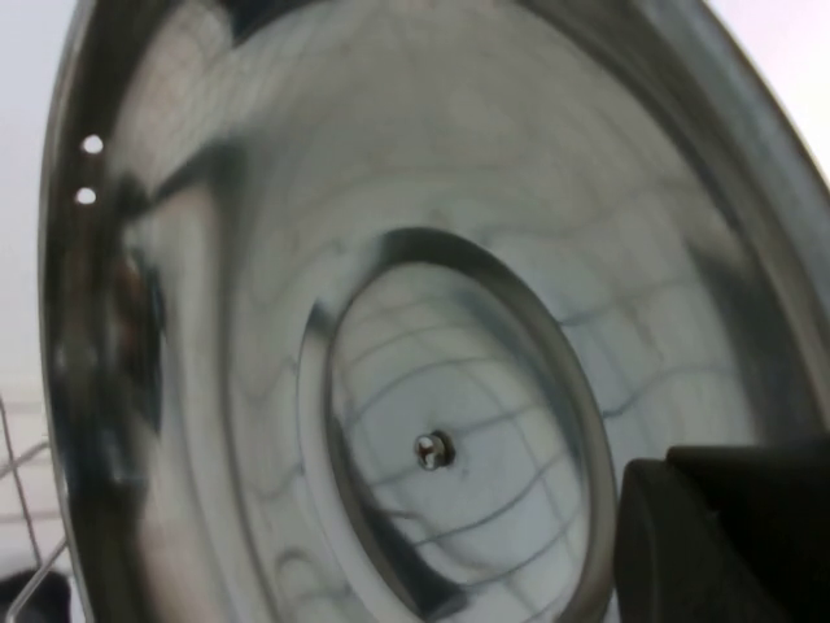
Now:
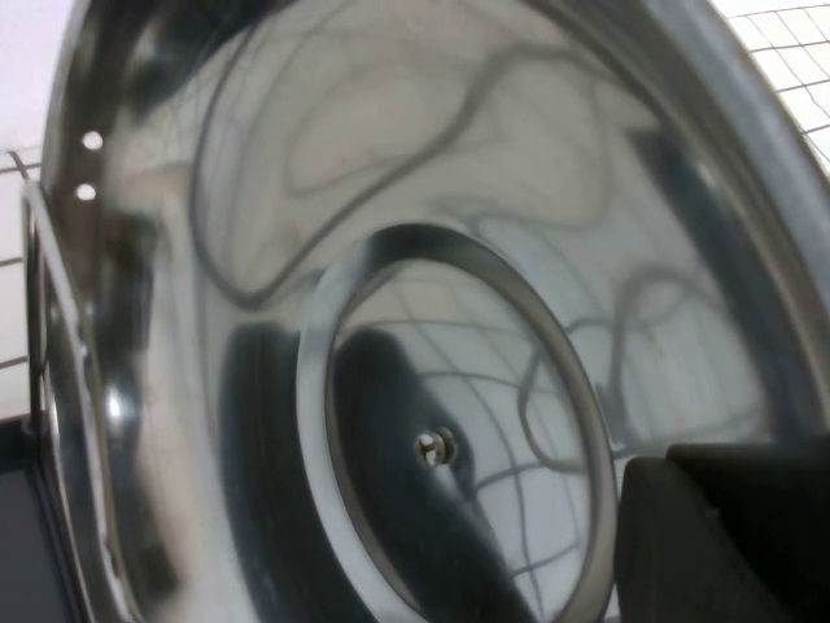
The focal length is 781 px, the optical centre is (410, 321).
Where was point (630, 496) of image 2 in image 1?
on the gripper
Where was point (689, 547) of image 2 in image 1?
on the gripper
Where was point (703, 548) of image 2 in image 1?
on the gripper
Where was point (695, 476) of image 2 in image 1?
on the gripper
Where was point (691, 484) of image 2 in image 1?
on the gripper
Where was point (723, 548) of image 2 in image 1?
on the gripper
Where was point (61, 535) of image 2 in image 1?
out of view
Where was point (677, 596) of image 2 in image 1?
on the gripper
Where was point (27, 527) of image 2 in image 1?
out of view
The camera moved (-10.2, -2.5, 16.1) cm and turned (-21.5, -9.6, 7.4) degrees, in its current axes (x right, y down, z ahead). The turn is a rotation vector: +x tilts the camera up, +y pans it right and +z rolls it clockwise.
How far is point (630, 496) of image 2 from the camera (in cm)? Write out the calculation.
Match in image 1: it moves with the camera, so can't triangulate
Depth ≈ 10.6 cm
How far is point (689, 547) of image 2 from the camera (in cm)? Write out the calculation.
Match in image 1: it moves with the camera, so can't triangulate
Depth ≈ 8.5 cm
